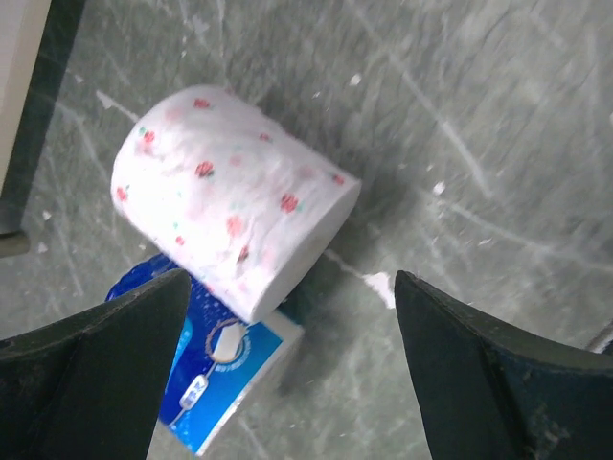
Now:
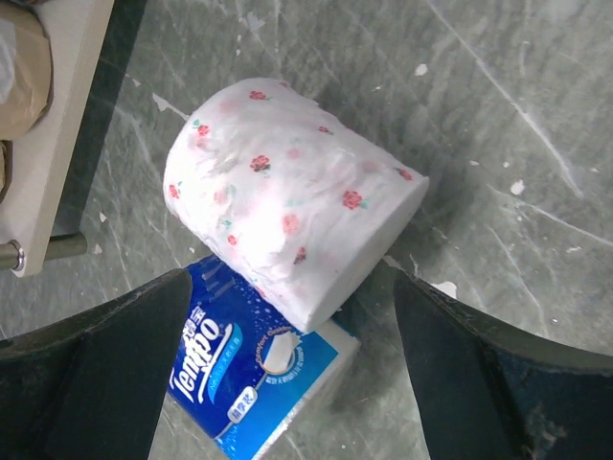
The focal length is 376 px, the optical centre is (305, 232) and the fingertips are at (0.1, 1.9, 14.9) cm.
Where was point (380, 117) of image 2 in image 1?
[320, 122]
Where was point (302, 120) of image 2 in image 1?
[243, 128]
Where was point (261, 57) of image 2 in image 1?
[207, 60]
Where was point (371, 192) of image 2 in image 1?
[306, 196]
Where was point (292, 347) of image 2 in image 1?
[240, 337]
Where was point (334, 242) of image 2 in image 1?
[274, 242]
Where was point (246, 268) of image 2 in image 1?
[194, 266]
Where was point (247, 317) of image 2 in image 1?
[197, 311]
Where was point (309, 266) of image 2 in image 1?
[252, 264]
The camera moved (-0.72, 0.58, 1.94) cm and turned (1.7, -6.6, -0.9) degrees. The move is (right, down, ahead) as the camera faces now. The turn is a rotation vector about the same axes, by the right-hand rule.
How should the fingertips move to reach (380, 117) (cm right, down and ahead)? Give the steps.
In image 1: (320, 122)
Lens distortion: small
With the camera's turn undone = (320, 122) rotated by (-1.7, 6.6, 0.9) degrees = (365, 133)
Shift in y = 133 − 117 = 16 px
Pixels from centre = 133 − 232 = -99 px
Depth = (focal length × move down − pixels from centre × move ahead) / shift = (376 × 0.58 − (-99) × 1.94) / 16 = (218.08 − (-192.06)) / 16 = 410.14 / 16 = 25.6 cm
Right of the camera = (x − centre x) × depth / focal length = (380 − 305) × 25.6 / 376 = 5.1 cm
Down from the camera = (y − centre y) × depth / focal length = (117 − 232) × 25.6 / 376 = -7.8 cm
Offset = (right, down, depth) − fingertips = (5.1, -7.8, 25.6) − (0.1, 1.9, 14.9) = (5.0, -9.7, 10.7) cm
Would the fingertips close on that exact spot? no
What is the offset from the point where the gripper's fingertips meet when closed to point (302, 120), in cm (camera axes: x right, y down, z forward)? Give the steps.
In image 1: (243, 128)
Lens distortion: small
With the camera's turn undone = (243, 128) rotated by (-1.7, 6.6, 0.9) degrees = (289, 140)
Shift in y = 140 − 120 = 20 px
Pixels from centre = 140 − 232 = -92 px
Depth = (focal length × move down − pixels from centre × move ahead) / shift = (376 × 0.58 − (-92) × 1.94) / 20 = (218.08 − (-178.48)) / 20 = 396.56 / 20 = 19.8 cm
Right of the camera = (x − centre x) × depth / focal length = (302 − 305) × 19.8 / 376 = -0.2 cm
Down from the camera = (y − centre y) × depth / focal length = (120 − 232) × 19.8 / 376 = -5.9 cm
Offset = (right, down, depth) − fingertips = (-0.2, -5.9, 19.8) − (0.1, 1.9, 14.9) = (-0.3, -7.8, 4.9) cm
Would the fingertips close on that exact spot? no
